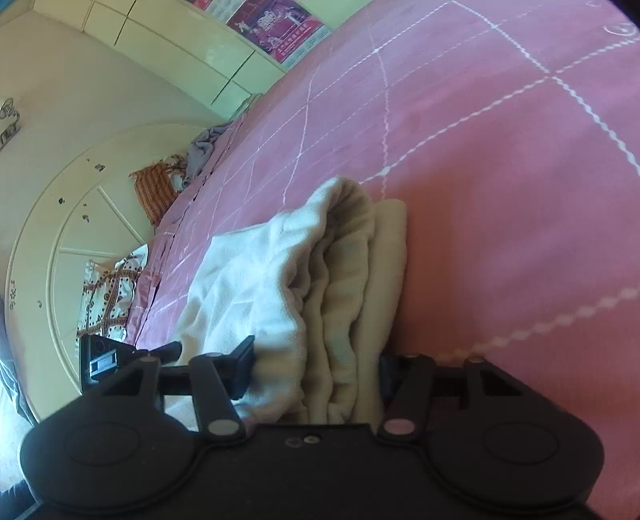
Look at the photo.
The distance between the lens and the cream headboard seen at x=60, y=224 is 0.976 m.
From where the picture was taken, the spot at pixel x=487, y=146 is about 0.156 m away.
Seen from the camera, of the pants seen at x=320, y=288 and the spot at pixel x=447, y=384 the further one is the pants seen at x=320, y=288.
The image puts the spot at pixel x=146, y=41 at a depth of 1.341 m.
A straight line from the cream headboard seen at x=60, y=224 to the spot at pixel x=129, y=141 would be 0.635 m long.
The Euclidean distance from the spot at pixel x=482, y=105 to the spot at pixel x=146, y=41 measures 2.264 m.
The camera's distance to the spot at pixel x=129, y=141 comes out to 1.326 m.
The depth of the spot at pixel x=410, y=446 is 0.052 m.
